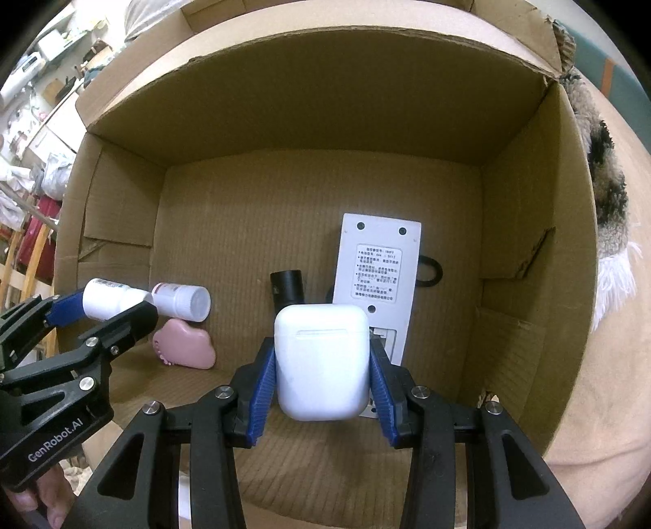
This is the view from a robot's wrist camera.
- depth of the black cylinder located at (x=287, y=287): 6 in.
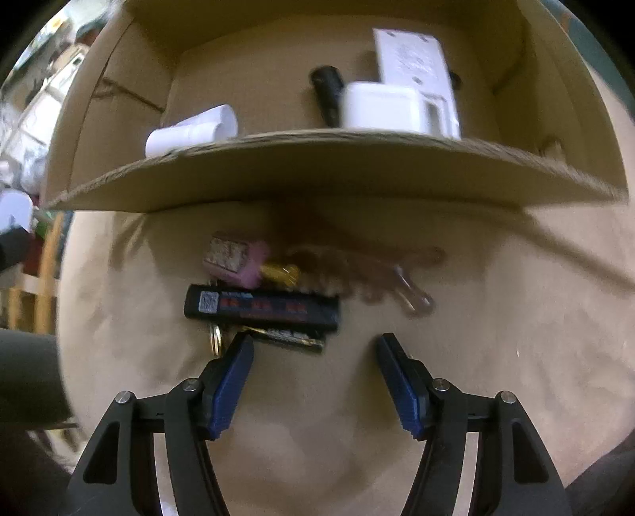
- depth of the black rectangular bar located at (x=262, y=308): 5 in.
